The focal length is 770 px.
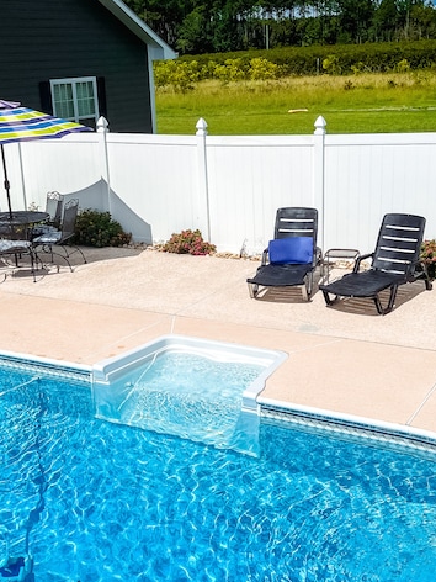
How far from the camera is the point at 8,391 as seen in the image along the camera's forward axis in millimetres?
8429

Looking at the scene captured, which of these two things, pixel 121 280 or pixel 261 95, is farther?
pixel 261 95

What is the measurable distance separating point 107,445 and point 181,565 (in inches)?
74.6

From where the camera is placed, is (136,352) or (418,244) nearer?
(136,352)

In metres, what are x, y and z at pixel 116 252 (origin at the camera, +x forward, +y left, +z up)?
(13.47, 1.77, 0.68)

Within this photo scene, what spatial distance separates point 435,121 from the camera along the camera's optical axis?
80.9 ft

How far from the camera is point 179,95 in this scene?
1710 inches

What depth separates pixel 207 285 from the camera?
36.8ft

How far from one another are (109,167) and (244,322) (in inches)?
207

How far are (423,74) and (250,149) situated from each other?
32491 mm

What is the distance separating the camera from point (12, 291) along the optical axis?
1136 cm

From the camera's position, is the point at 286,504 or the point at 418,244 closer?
the point at 286,504

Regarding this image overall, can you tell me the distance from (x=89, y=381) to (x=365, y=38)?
2669 inches

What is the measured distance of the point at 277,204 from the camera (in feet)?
39.8

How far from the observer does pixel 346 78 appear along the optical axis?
42127mm

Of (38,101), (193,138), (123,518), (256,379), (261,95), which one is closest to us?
(123,518)

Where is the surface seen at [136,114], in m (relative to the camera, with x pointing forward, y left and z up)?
(19.02, 2.02, 4.35)

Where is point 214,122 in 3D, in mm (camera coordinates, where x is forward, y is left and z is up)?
(30112, 122, 6540)

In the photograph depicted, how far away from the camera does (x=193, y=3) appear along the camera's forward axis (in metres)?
70.5

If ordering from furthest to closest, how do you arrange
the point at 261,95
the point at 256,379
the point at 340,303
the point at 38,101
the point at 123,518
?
the point at 261,95 > the point at 38,101 > the point at 340,303 > the point at 256,379 > the point at 123,518

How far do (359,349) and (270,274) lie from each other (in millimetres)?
2106

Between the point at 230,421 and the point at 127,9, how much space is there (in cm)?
1327

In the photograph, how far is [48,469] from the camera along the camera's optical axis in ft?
22.9
